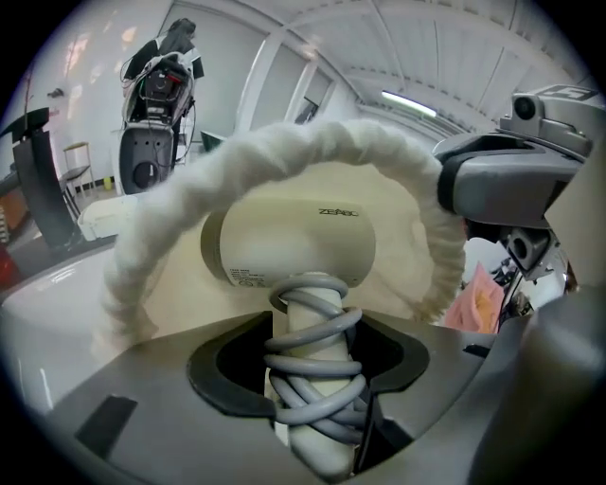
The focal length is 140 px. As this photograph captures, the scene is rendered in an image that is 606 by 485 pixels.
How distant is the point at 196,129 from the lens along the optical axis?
5.046 ft

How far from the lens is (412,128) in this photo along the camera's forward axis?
8.682 ft

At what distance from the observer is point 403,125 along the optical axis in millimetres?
2753

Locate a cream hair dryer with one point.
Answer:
[294, 241]

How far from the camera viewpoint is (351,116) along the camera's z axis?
3282 mm

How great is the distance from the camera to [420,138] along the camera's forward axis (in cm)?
263.3

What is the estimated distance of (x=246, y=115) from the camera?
183.8 cm

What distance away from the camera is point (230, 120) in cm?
182.9

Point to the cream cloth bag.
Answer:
(283,156)
